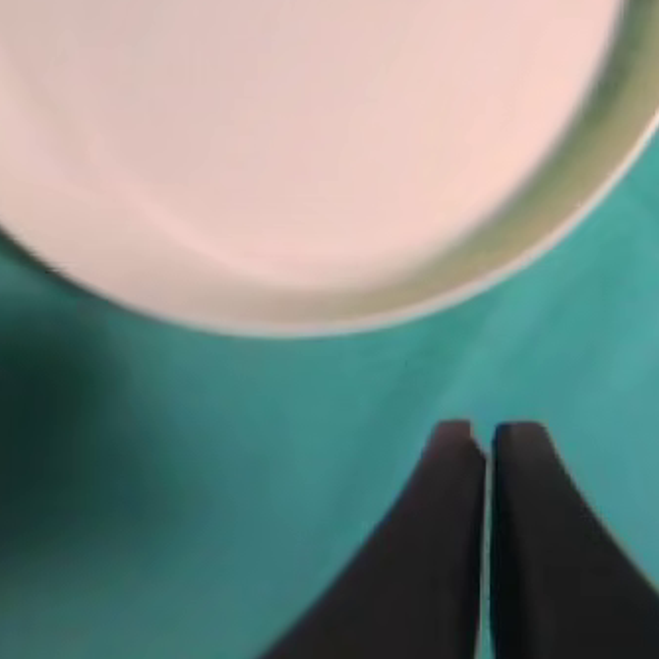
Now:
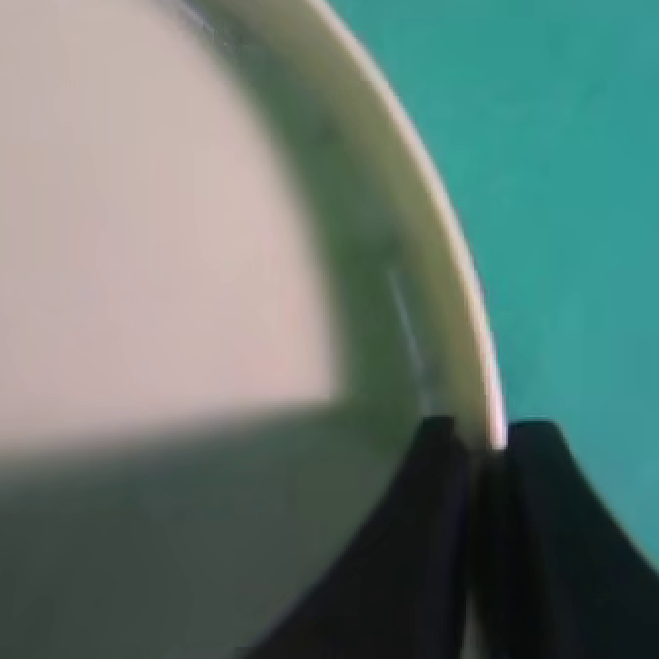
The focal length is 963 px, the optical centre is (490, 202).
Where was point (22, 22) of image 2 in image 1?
out of view
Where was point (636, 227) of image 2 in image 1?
out of view
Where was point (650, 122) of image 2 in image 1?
out of view
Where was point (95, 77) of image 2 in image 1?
out of view
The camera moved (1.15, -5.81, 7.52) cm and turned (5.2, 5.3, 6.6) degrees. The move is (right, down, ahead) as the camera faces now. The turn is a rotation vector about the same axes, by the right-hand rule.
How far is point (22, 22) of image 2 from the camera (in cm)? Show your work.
Same point in image 1: out of view, so can't triangulate
Depth by eye ≈ 13.7 cm
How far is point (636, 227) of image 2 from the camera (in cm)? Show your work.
Same point in image 1: out of view, so can't triangulate
Depth by eye ≈ 18.2 cm
